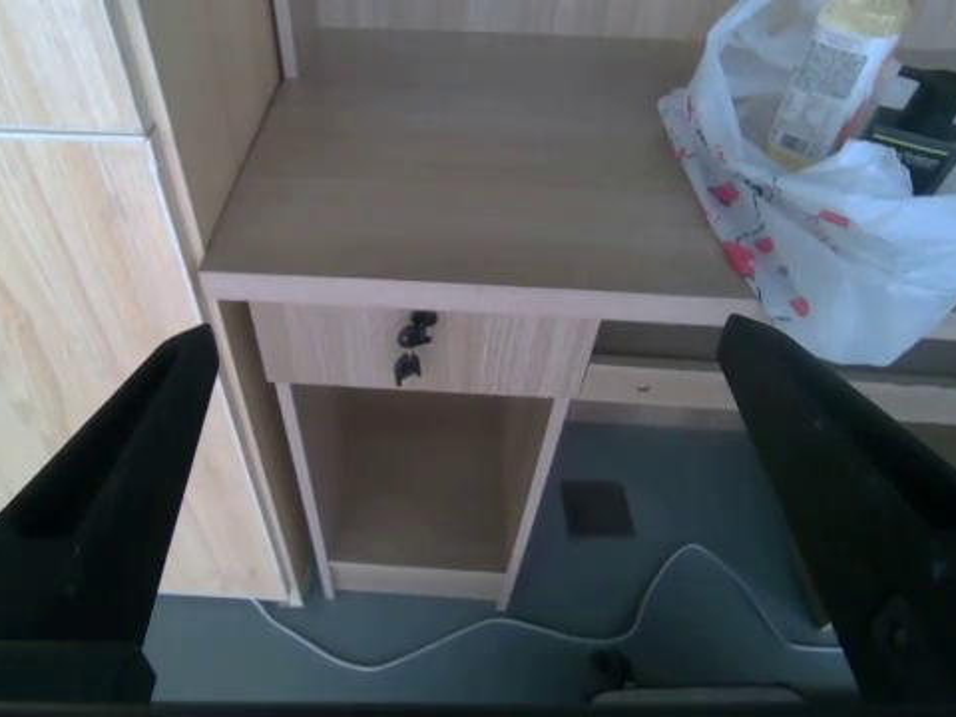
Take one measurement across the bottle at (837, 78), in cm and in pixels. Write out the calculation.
Physical span ~ 6.0 cm
Opposite edges: (802, 60), (867, 94)
Span in pixels = sqrt((867 - 802)**2 + (94 - 60)**2) = 73 px
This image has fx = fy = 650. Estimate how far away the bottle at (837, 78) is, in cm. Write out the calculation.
Depth = focal length * physical span / span in pixels = 650 * 6.0 / 73 = 53.4 cm
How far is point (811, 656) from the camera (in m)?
0.968
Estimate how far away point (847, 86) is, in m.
0.531
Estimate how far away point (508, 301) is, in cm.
49.6
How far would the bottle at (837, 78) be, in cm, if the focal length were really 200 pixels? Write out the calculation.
Depth = focal length * physical span / span in pixels = 200 * 6.0 / 73 = 16.4 cm
